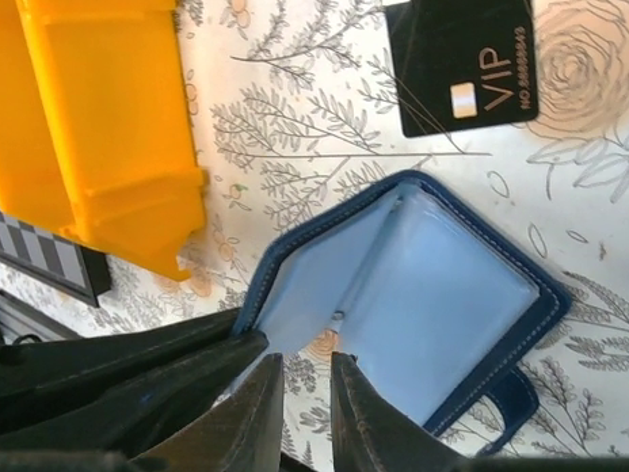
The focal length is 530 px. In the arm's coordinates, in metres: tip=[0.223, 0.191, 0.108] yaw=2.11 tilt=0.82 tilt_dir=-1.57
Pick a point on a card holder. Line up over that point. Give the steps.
Card holder: at (438, 304)
Spot straight below the gripper: (457, 271)
Offset right in the picture ≈ -0.006 m
Offset up in the picture ≈ -0.016 m
Picture right, in the arm's axes = (cos(yaw), sin(yaw)) = (cos(2.11), sin(2.11)) = (-0.513, 0.858)
Picture up, in the arm's axes = (-sin(yaw), cos(yaw)) = (-0.858, -0.513)
Move = offset right × picture right + offset up × picture up = -0.006 × (-0.513, 0.858) + (-0.016) × (-0.858, -0.513) = (0.017, 0.003) m
New position = tip + move = (0.223, 0.191) + (0.017, 0.003) = (0.240, 0.194) m
Distance to move = √(0.017² + 0.003²) = 0.017 m
Lined up before moving (within 0.02 m)? 0.017 < 0.02, so yes
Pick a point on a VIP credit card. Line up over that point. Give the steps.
VIP credit card: at (460, 19)
Spot straight below the gripper: (457, 271)
Offset right in the picture ≈ -0.015 m
Offset up in the picture ≈ 0.087 m
Picture right, in the arm's axes = (cos(yaw), sin(yaw)) = (cos(2.11), sin(2.11)) = (-0.513, 0.858)
Picture up, in the arm's axes = (-sin(yaw), cos(yaw)) = (-0.858, -0.513)
Move = offset right × picture right + offset up × picture up = -0.015 × (-0.513, 0.858) + 0.087 × (-0.858, -0.513) = (-0.067, -0.058) m
New position = tip + move = (0.223, 0.191) + (-0.067, -0.058) = (0.156, 0.133) m
Distance to move = √((-0.067)² + (-0.058)²) = 0.089 m
Lined up before moving (within 0.02 m)? 0.089 ≥ 0.02, so no
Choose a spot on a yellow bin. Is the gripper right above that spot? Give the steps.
Yellow bin: at (61, 52)
Spot straight below the gripper: (457, 271)
Offset right in the picture ≈ -0.165 m
Offset up in the picture ≈ 0.074 m
Picture right, in the arm's axes = (cos(yaw), sin(yaw)) = (cos(2.11), sin(2.11)) = (-0.513, 0.858)
Picture up, in the arm's axes = (-sin(yaw), cos(yaw)) = (-0.858, -0.513)
Move = offset right × picture right + offset up × picture up = -0.165 × (-0.513, 0.858) + 0.074 × (-0.858, -0.513) = (0.021, -0.180) m
New position = tip + move = (0.223, 0.191) + (0.021, -0.180) = (0.244, 0.011) m
Distance to move = √(0.021² + (-0.180)²) = 0.181 m
Lined up (within 0.02 m)? 0.181 ≥ 0.02, so no
